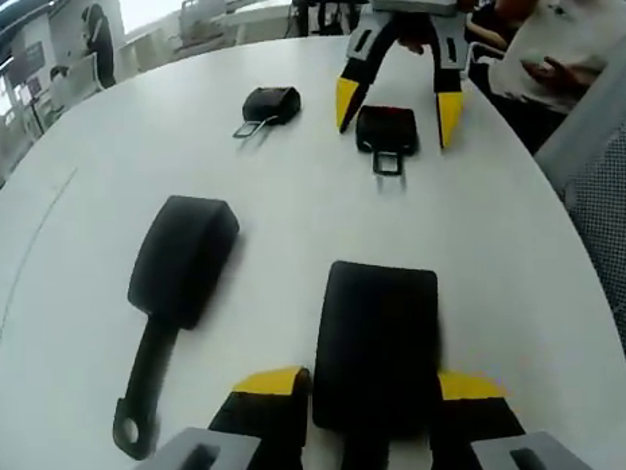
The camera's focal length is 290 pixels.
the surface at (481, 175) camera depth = 20 cm
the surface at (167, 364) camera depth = 14 cm
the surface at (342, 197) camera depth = 20 cm
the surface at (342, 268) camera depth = 12 cm
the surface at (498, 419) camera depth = 5 cm
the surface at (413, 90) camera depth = 31 cm
